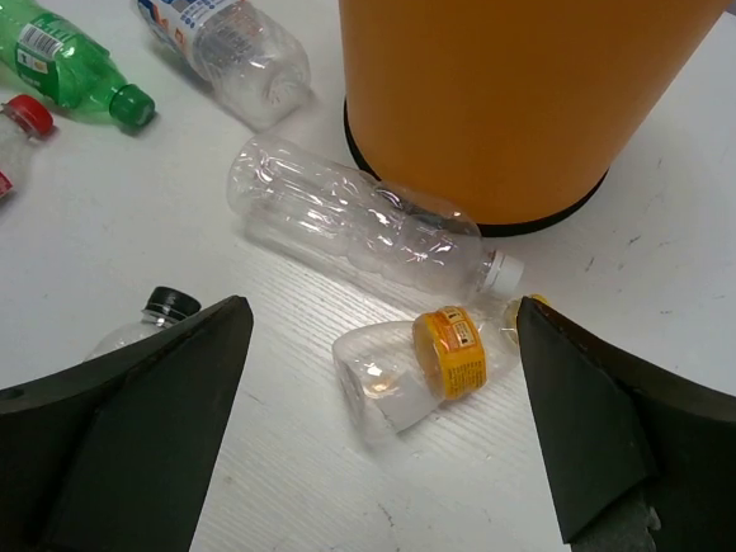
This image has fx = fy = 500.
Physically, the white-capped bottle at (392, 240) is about 8 inches in length.
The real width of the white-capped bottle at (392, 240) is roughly 3 inches.
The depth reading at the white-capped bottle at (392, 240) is 14 inches.
